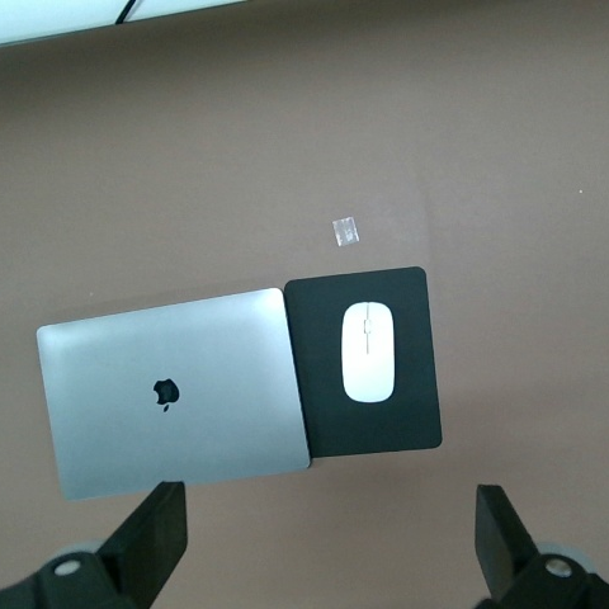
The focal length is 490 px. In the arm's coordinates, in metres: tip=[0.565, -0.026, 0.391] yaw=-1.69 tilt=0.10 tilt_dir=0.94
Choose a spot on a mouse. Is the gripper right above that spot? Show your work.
Mouse: at (368, 352)
Going straight down, the gripper lands at: (384, 350)
Offset right in the picture ≈ -0.018 m
Offset up in the picture ≈ -0.001 m
Picture right, in the arm's axes = (cos(yaw), sin(yaw)) = (cos(-1.69), sin(-1.69)) = (-0.119, -0.993)
Picture up, in the arm's axes = (-sin(yaw), cos(yaw)) = (0.993, -0.119)
Move = offset right × picture right + offset up × picture up = -0.018 × (-0.119, -0.993) + (-0.001) × (0.993, -0.119) = (0.001, 0.018) m
Target = tip + move = (0.565, -0.026) + (0.001, 0.018) = (0.566, -0.008) m
Length of the move = √(0.001² + 0.018²) = 0.018 m
Lined up (within 0.02 m)? 0.018 < 0.02, so yes
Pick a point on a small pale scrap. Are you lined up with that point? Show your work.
Small pale scrap: at (347, 231)
Going straight down, the gripper lands at: (384, 350)
Offset right in the picture ≈ -0.040 m
Offset up in the picture ≈ 0.135 m
Picture right, in the arm's axes = (cos(yaw), sin(yaw)) = (cos(-1.69), sin(-1.69)) = (-0.119, -0.993)
Picture up, in the arm's axes = (-sin(yaw), cos(yaw)) = (0.993, -0.119)
Move = offset right × picture right + offset up × picture up = -0.040 × (-0.119, -0.993) + 0.135 × (0.993, -0.119) = (0.139, 0.024) m
Target = tip + move = (0.565, -0.026) + (0.139, 0.024) = (0.704, -0.002) m
Length of the move = √(0.139² + 0.024²) = 0.141 m
Lined up (within 0.02 m)? 0.141 ≥ 0.02, so no
